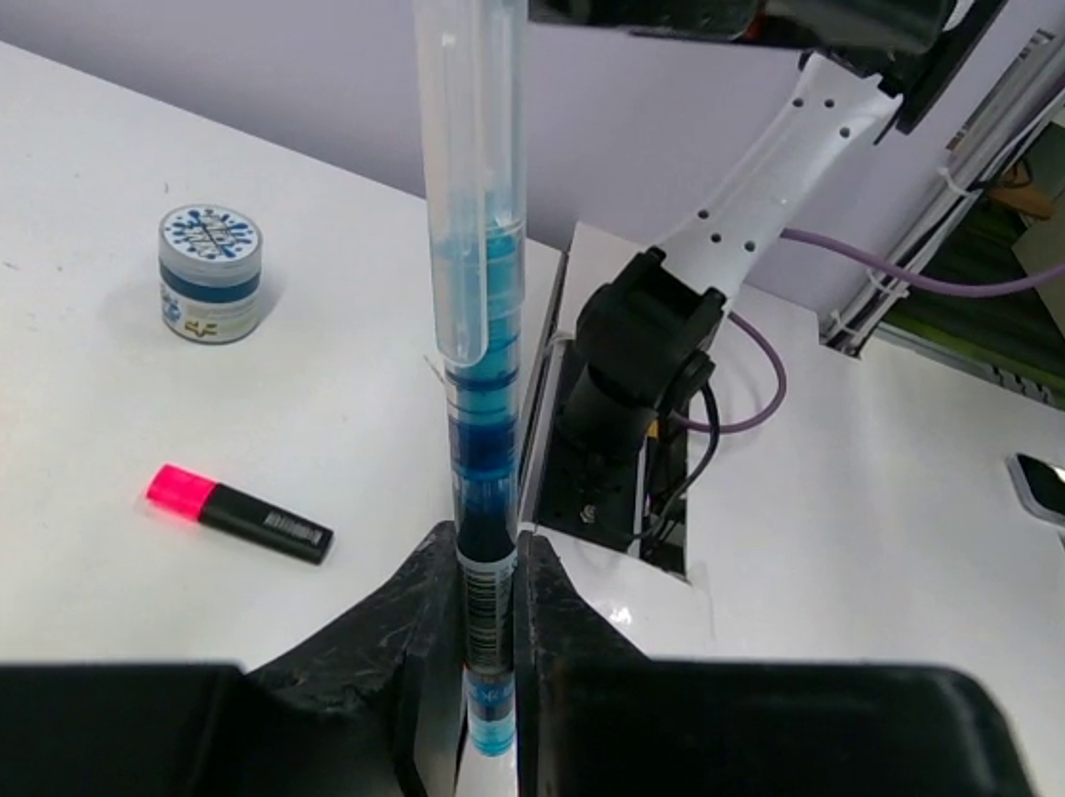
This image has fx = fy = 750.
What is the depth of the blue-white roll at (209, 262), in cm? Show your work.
Actual span ≈ 9.0 cm
Edges: (209, 206), (209, 342)
Span in pixels = 342 - 206 = 136 px
Depth = focal length * actual span / span in pixels = 750 * 9.0 / 136 = 49.6 cm
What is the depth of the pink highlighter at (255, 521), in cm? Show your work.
Actual span ≈ 10.6 cm
Edges: (153, 482), (329, 549)
Span in pixels = sqrt((329 - 153)^2 + (549 - 482)^2) = 188 px
Depth = focal length * actual span / span in pixels = 750 * 10.6 / 188 = 42.3 cm
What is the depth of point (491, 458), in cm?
10.7
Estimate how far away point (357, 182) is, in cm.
70.3
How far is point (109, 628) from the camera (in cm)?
37.8
